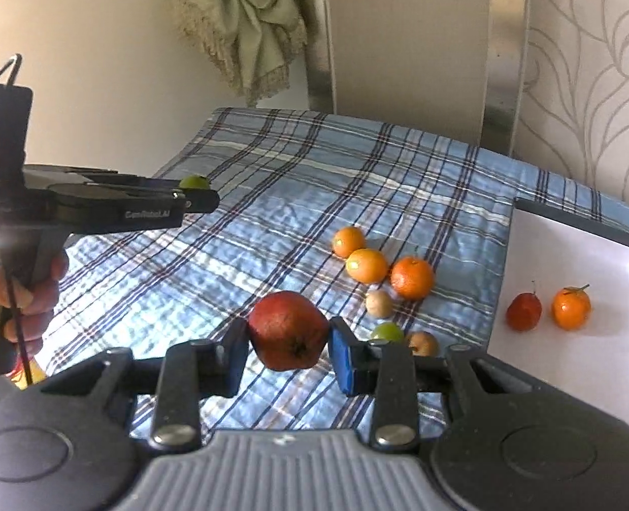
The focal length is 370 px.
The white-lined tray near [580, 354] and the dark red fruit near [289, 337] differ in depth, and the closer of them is the dark red fruit.
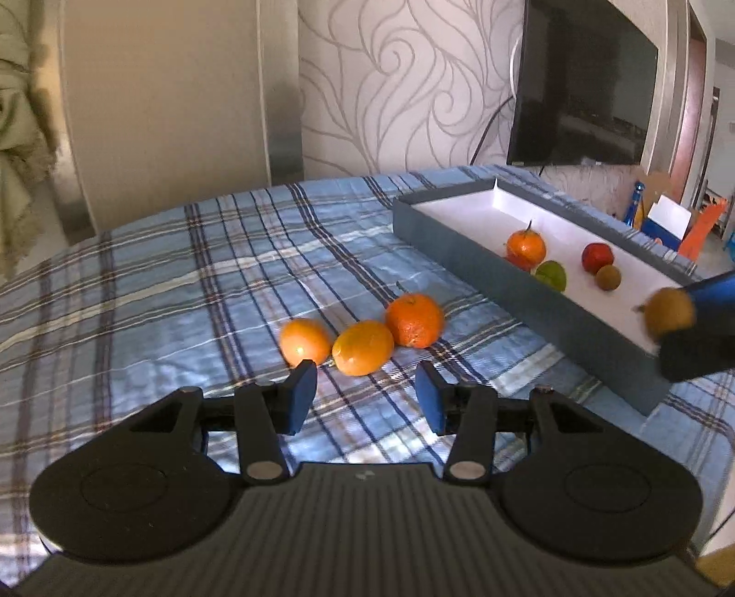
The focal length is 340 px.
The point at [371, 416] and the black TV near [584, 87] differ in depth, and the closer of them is the point at [371, 416].
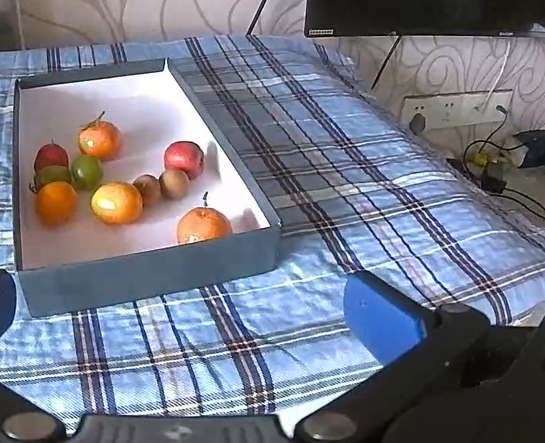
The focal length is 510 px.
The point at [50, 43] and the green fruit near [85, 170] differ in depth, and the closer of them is the green fruit near [85, 170].
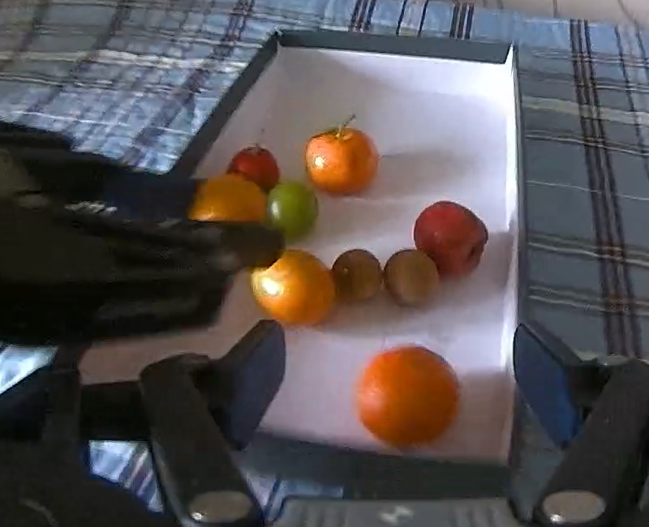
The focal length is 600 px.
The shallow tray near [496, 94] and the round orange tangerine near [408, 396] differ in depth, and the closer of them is the round orange tangerine.
